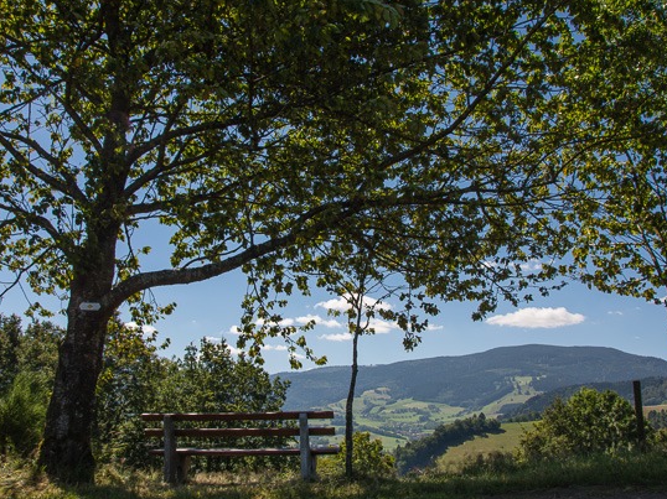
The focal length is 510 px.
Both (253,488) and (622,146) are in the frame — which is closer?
(253,488)

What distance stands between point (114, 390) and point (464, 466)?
126 feet

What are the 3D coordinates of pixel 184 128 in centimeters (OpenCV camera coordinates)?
(-309, -252, 1065)

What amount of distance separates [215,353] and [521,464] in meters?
31.3

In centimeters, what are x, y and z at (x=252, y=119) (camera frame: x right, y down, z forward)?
(-132, -212, 835)

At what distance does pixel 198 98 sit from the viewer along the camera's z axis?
7.83 meters

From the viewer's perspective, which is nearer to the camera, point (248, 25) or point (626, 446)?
point (248, 25)

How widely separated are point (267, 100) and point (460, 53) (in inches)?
132

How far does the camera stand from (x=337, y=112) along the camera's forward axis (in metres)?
8.14

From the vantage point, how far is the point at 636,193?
513 inches

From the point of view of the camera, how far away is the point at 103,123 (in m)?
7.68

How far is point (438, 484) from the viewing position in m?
7.95

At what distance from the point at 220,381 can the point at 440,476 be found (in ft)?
112

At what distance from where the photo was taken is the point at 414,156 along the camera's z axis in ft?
32.1

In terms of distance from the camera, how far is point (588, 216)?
11.8 meters

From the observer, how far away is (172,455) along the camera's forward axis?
1103 cm

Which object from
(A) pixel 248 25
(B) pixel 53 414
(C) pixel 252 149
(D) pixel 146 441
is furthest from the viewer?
(D) pixel 146 441

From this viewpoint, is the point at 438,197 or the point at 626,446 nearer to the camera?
the point at 438,197

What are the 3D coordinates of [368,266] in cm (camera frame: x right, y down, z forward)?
(82, 40, 1184)

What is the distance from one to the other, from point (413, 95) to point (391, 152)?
3.72 ft

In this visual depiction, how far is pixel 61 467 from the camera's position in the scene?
9767mm

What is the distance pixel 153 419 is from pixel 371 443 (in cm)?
5540

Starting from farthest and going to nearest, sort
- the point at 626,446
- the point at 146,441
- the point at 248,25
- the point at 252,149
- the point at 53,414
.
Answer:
1. the point at 146,441
2. the point at 626,446
3. the point at 53,414
4. the point at 252,149
5. the point at 248,25
